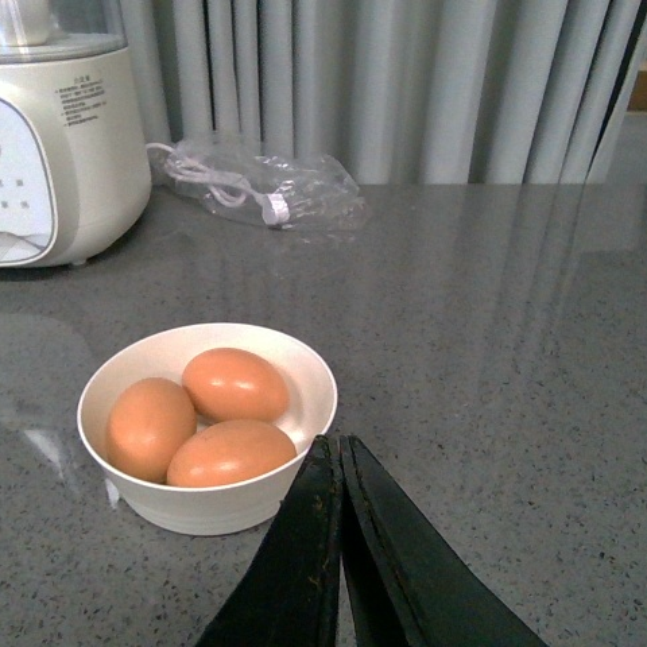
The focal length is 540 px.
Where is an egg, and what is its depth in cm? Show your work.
Position in the image: (235, 450)
Opposite edges: (169, 467), (288, 437)
Size in the image = √((288 - 169)² + (467 - 437)²) = 123 px
Physical size ≈ 5.3 cm
Distance = focal length · physical size / size in the image = 540 · 5.3 / 123 = 23.3 cm
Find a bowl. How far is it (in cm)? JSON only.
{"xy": [239, 506], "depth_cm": 21.6}
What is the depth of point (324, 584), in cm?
6.5
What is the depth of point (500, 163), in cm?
67.3
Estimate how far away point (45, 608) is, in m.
0.211
